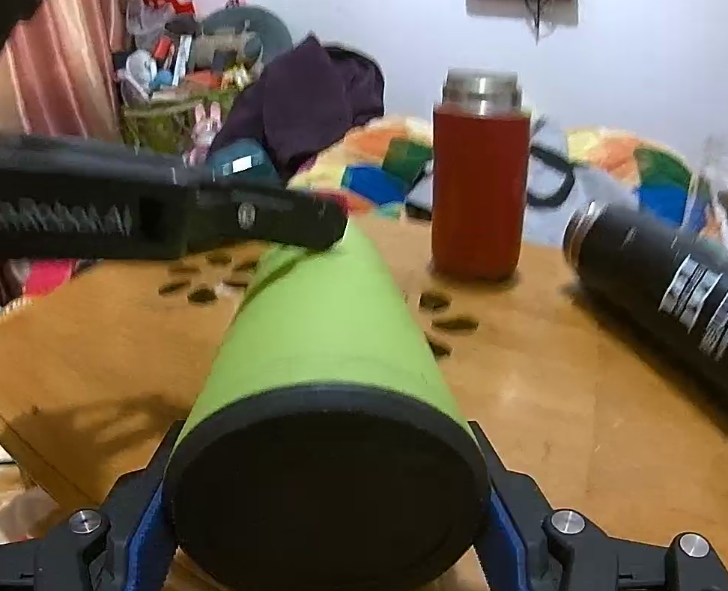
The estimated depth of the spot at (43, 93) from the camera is 1.367 m.
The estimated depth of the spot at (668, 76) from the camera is 1.283 m.
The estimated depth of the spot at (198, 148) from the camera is 1.172 m.
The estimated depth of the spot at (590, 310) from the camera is 0.258 m.
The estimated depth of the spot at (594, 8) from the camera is 1.281 m.
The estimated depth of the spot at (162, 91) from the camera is 1.669 m.
